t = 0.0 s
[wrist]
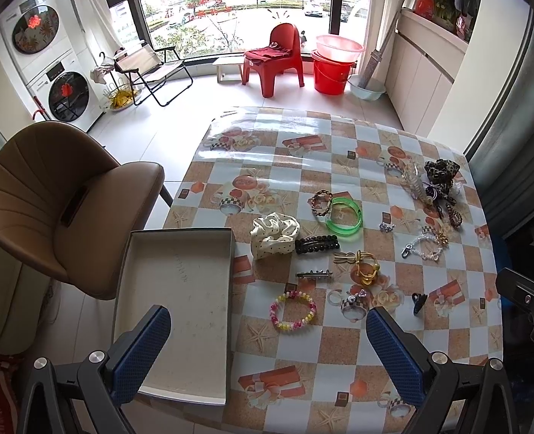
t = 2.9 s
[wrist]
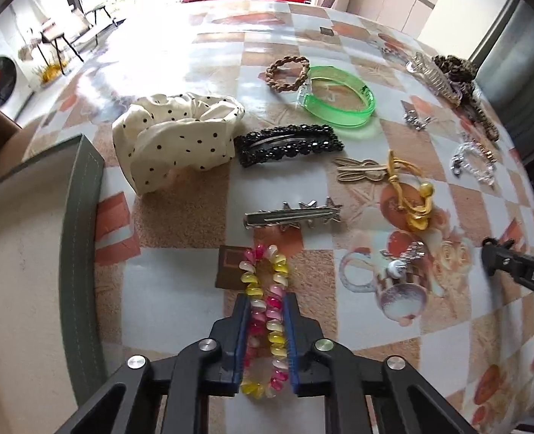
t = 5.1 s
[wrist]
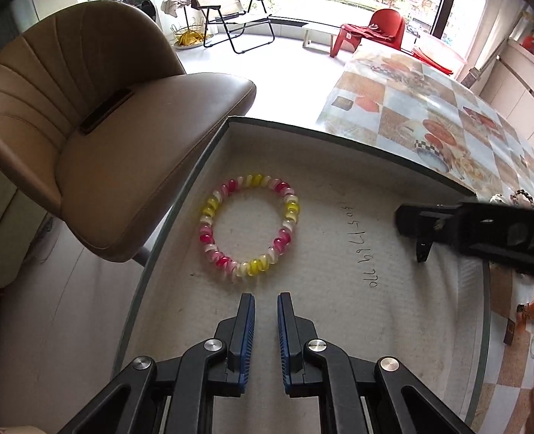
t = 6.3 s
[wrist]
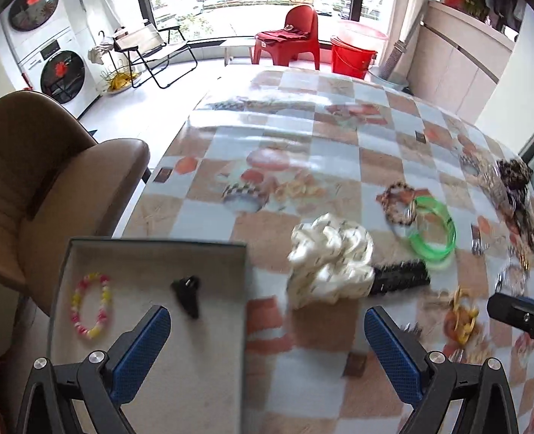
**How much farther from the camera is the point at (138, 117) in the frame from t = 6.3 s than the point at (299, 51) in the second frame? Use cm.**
106.8cm

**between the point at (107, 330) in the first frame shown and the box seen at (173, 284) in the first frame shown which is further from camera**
The point at (107, 330) in the first frame shown

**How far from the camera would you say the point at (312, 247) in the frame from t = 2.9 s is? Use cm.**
15.7cm

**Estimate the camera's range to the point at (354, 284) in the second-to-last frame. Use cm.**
13.2cm

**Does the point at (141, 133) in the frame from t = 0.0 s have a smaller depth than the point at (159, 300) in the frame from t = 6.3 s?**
No

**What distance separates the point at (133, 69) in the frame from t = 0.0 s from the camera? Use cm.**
140.2cm

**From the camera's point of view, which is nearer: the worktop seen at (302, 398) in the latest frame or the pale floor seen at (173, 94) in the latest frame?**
The worktop

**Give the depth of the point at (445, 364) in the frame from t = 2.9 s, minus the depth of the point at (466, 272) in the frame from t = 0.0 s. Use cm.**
-23.1cm

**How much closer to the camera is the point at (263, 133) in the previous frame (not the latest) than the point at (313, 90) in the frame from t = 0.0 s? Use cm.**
152.8cm

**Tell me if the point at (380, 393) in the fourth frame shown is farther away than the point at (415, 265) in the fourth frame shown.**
No

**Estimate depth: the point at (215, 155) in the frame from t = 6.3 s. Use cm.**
28.9cm

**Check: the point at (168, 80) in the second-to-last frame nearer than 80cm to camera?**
Yes

